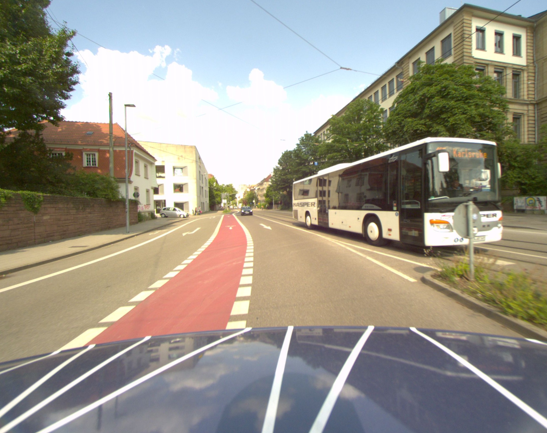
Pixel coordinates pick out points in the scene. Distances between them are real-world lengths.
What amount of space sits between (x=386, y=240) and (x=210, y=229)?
1411cm

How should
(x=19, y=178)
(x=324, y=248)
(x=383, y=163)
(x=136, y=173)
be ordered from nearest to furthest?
(x=383, y=163)
(x=324, y=248)
(x=19, y=178)
(x=136, y=173)

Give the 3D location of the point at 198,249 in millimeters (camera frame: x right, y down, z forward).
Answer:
(-3031, 1351, 10122)

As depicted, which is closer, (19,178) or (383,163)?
(383,163)

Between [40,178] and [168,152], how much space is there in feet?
111

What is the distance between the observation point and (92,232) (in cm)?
1690

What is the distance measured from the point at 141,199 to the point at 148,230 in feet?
38.8

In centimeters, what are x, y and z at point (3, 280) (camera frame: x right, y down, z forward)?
(-759, 178, 743)

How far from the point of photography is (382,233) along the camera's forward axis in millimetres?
7284

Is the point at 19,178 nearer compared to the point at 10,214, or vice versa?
the point at 10,214

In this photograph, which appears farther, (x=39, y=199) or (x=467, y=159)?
(x=39, y=199)

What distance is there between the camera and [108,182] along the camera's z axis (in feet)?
61.5

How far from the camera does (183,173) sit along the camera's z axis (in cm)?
4790

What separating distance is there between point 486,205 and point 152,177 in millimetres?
34931

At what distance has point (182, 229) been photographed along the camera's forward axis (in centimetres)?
1939

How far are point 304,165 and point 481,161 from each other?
38569mm

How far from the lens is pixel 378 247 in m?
7.58

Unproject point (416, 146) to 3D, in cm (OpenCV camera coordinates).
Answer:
(375, -181, 585)

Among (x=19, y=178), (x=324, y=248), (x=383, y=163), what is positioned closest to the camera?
(x=383, y=163)

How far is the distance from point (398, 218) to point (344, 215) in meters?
3.18

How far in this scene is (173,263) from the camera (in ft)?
26.0

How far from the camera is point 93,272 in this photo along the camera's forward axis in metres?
7.53

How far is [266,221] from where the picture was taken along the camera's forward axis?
23.3m
